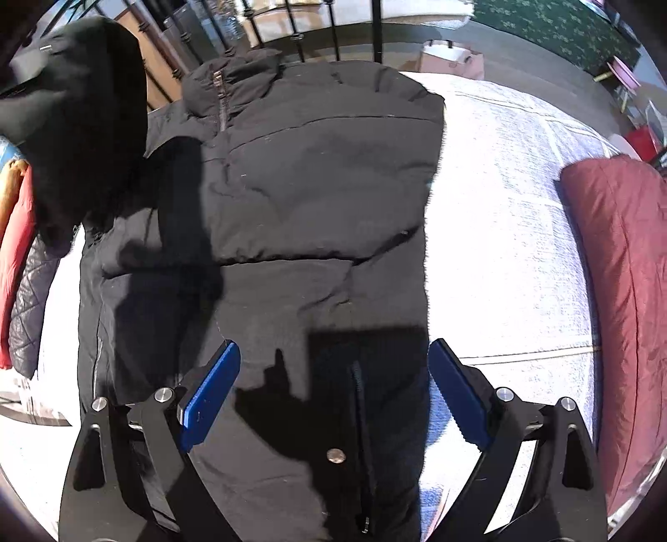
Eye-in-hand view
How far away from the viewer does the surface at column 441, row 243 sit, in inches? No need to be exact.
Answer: Approx. 8 inches
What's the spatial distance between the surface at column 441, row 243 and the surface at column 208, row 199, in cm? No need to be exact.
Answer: Approx. 22 centimeters
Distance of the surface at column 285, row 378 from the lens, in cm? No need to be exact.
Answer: Approx. 19 centimeters
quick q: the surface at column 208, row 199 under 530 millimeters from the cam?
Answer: Yep
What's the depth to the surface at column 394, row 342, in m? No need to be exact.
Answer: Approx. 0.19 meters
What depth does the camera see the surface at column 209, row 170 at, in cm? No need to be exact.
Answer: Approx. 22 centimeters
